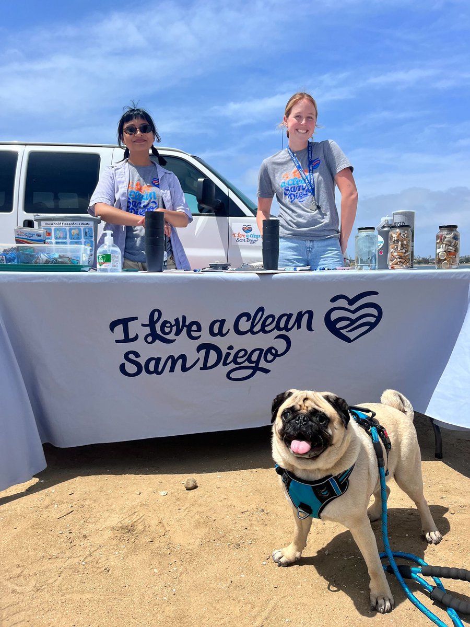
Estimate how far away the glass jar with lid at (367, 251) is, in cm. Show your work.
Opposite edges: (366, 227), (366, 270)
Actual span: about 32.0 cm
Span in pixels = 270 - 227 = 43 px
Focal length: about 450 px
Depth = focal length * actual span / span in pixels = 450 * 32.0 / 43 = 334.9 cm
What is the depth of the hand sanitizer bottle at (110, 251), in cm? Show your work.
Opposite edges: (109, 230), (109, 272)
Actual span: about 26.8 cm
Span in pixels = 272 - 230 = 42 px
Depth = focal length * actual span / span in pixels = 450 * 26.8 / 42 = 287.1 cm
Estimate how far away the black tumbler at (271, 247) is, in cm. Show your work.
Opposite edges: (270, 219), (270, 270)
Actual span: about 34.7 cm
Span in pixels = 270 - 219 = 51 px
Depth = focal length * actual span / span in pixels = 450 * 34.7 / 51 = 306.2 cm
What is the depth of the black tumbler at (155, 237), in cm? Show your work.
Opposite edges: (153, 211), (155, 272)
Actual span: about 39.2 cm
Span in pixels = sqrt((155 - 153)^2 + (272 - 211)^2) = 61 px
Depth = focal length * actual span / span in pixels = 450 * 39.2 / 61 = 289.2 cm
